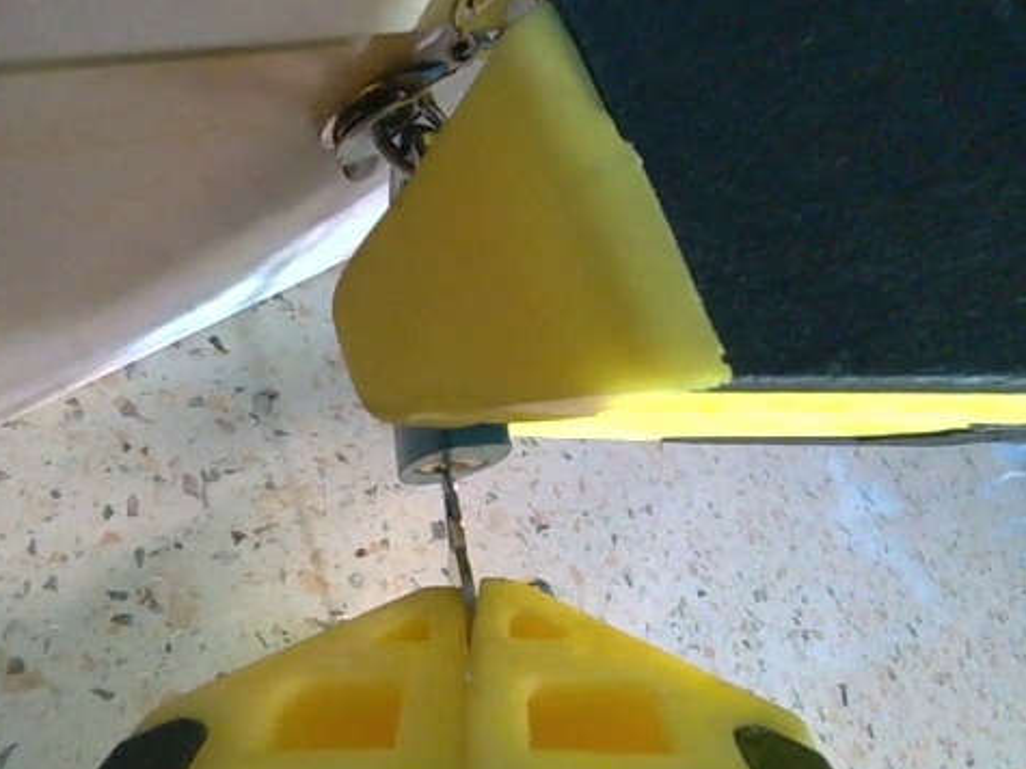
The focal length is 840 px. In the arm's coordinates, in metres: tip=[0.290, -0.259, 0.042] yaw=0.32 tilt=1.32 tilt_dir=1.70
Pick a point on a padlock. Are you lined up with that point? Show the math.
Padlock: pixel (452, 452)
Where the gripper would land if lowered vertically: (467, 633)
Offset right in the picture ≈ -0.010 m
Offset up in the picture ≈ 0.014 m
Picture right, in the arm's axes = (cos(yaw), sin(yaw)) = (cos(0.32), sin(0.32)) = (0.949, 0.315)
Picture up, in the arm's axes = (-sin(yaw), cos(yaw)) = (-0.315, 0.949)
Move = offset right × picture right + offset up × picture up = -0.010 × (0.949, 0.315) + 0.014 × (-0.315, 0.949) = (-0.014, 0.010) m
Goal = tip + move = (0.290, -0.259) + (-0.014, 0.010) = (0.276, -0.249) m
Distance to move = √((-0.014)² + 0.010²) = 0.017 m
Lined up (within 0.02 m)? 0.017 < 0.02, so yes
